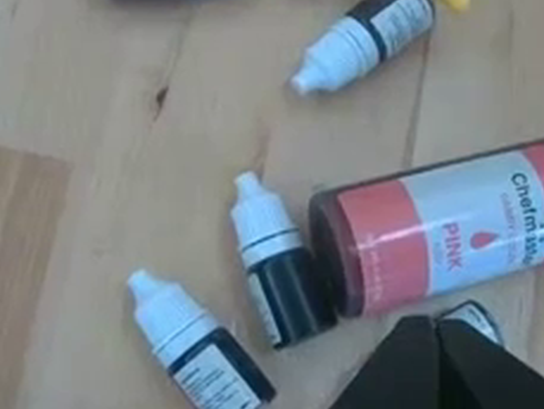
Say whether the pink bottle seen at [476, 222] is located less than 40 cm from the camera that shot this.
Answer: Yes
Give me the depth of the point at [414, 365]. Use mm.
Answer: Maybe 86 mm.
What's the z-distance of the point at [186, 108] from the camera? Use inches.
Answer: Maybe 9.1 in.
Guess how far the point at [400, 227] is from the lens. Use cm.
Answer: Somewhere near 19.4 cm.
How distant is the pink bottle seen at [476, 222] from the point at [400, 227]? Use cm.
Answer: They're about 2.1 cm apart.
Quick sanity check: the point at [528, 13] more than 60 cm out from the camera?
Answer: No
